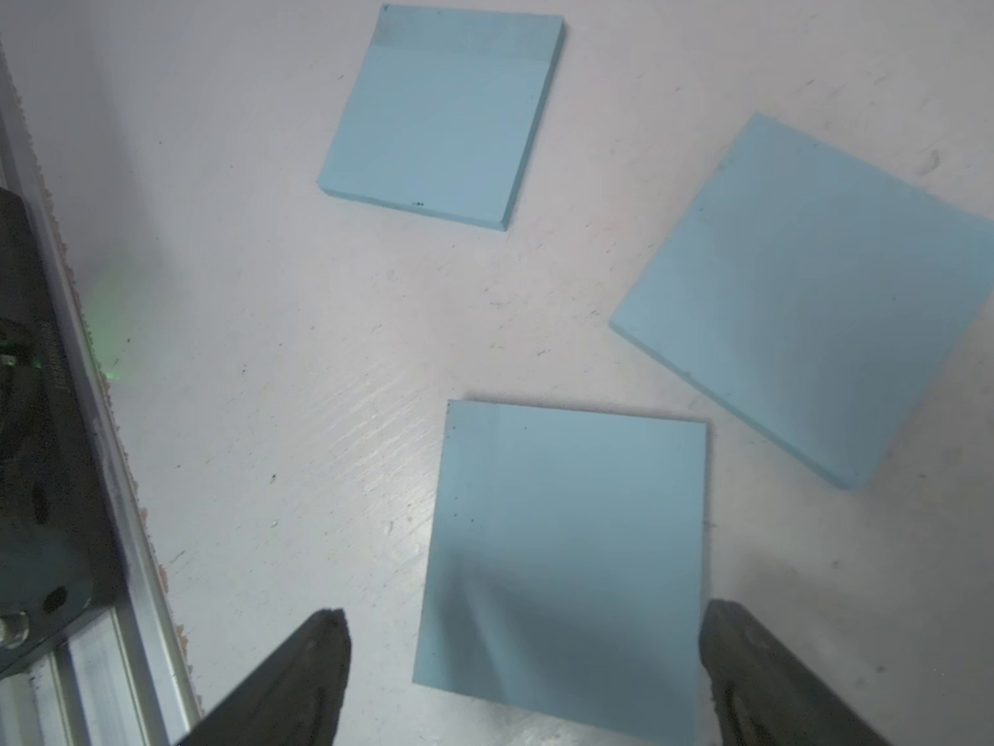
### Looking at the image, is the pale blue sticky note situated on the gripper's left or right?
right

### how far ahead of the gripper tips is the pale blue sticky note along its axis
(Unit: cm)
2.8 centimeters

